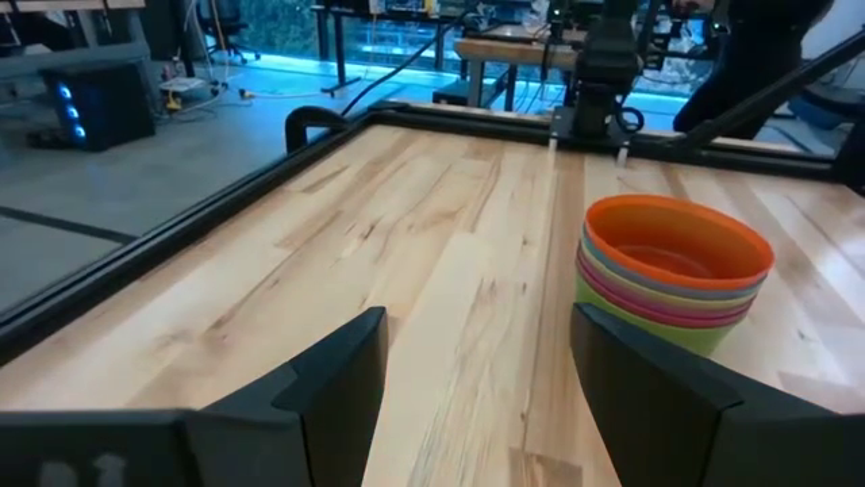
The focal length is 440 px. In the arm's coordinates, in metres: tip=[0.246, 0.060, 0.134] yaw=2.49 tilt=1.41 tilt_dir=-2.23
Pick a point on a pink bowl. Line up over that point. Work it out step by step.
Pink bowl: pixel (662, 318)
Spot straight below the gripper: below the image
Gap right in the image ≈ 0.139 m
Gap up in the image ≈ 0.133 m
Image right, in the arm's axes = (cos(yaw), sin(yaw)) = (cos(2.49), sin(2.49)) = (-0.795, 0.606)
Image up, in the arm's axes = (-sin(yaw), cos(yaw)) = (-0.606, -0.795)
Move = gap right × image right + gap up × image up = 0.139 × (-0.795, 0.606) + 0.133 × (-0.606, -0.795) = (-0.191, -0.022) m
New position = tip + move = (0.246, 0.060) + (-0.191, -0.022) = (0.055, 0.038) m
Length of the move = √((-0.191)² + (-0.022)²) = 0.192 m
Lined up before moving (within 0.02 m)? 0.192 ≥ 0.02, so no
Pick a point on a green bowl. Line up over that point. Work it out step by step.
Green bowl: pixel (698, 340)
Spot straight below the gripper: below the image
Gap right in the image ≈ 0.165 m
Gap up in the image ≈ 0.131 m
Image right, in the arm's axes = (cos(yaw), sin(yaw)) = (cos(2.49), sin(2.49)) = (-0.795, 0.606)
Image up, in the arm's axes = (-sin(yaw), cos(yaw)) = (-0.606, -0.795)
Move = gap right × image right + gap up × image up = 0.165 × (-0.795, 0.606) + 0.131 × (-0.606, -0.795) = (-0.211, -0.004) m
New position = tip + move = (0.246, 0.060) + (-0.211, -0.004) = (0.035, 0.056) m
Length of the move = √((-0.211)² + (-0.004)²) = 0.211 m
Lined up before moving (within 0.02 m)? 0.211 ≥ 0.02, so no
